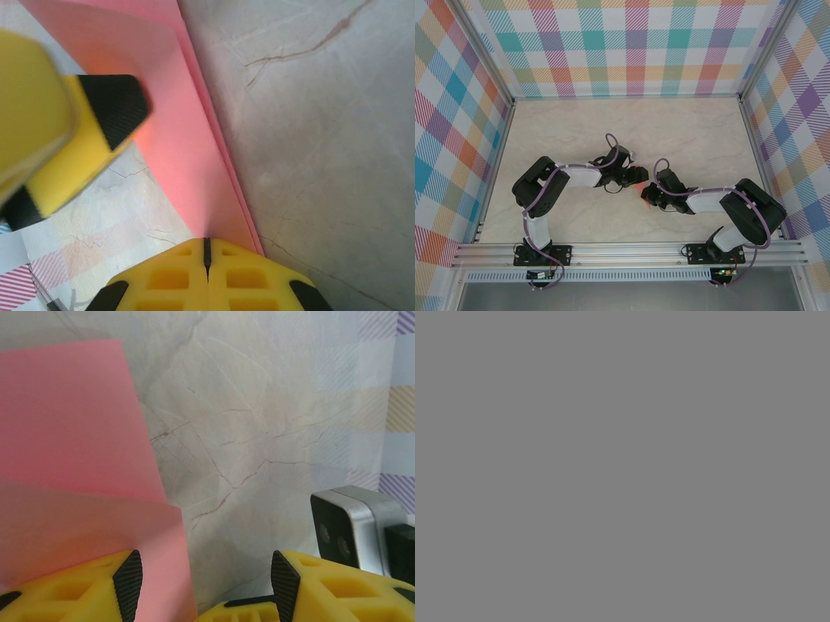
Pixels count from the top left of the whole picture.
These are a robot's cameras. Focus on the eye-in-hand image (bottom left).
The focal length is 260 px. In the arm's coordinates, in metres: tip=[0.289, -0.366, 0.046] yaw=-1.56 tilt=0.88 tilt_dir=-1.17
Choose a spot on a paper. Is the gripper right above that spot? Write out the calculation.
Paper: pixel (71, 441)
Going straight down, the gripper lands at: (159, 542)
Gap right in the picture ≈ -0.033 m
Gap up in the picture ≈ 0.045 m
Picture right, in the arm's axes = (cos(yaw), sin(yaw)) = (cos(-1.56), sin(-1.56)) = (0.011, -1.000)
Picture up, in the arm's axes = (-sin(yaw), cos(yaw)) = (1.000, 0.011)
Move = gap right · picture right + gap up · picture up = -0.033 · (0.011, -1.000) + 0.045 · (1.000, 0.011) = (0.045, 0.033) m
New position = tip + move = (0.289, -0.366) + (0.045, 0.033) = (0.334, -0.333) m
Length of the move = √(0.045² + 0.033²) = 0.056 m
Lined up (within 0.02 m)? 0.056 ≥ 0.02, so no
